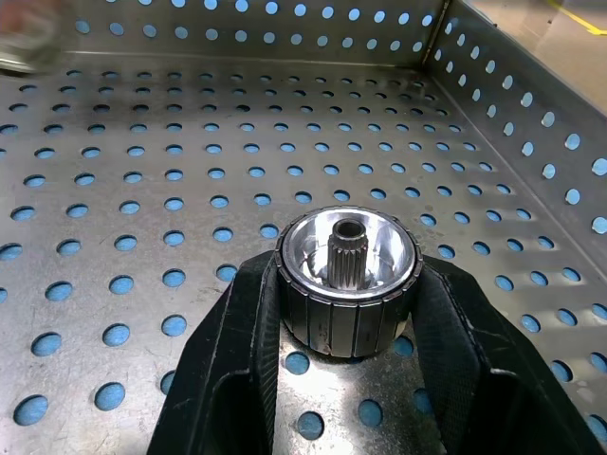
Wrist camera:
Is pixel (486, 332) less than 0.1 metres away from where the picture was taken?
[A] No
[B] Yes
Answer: B
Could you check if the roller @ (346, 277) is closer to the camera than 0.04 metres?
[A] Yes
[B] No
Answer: B
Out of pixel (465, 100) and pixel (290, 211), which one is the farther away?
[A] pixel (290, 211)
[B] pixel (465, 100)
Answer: B
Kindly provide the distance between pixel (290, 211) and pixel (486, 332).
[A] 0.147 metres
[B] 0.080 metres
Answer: B
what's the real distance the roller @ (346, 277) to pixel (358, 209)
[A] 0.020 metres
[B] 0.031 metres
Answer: A
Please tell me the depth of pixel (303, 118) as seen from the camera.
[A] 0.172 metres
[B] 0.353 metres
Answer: A
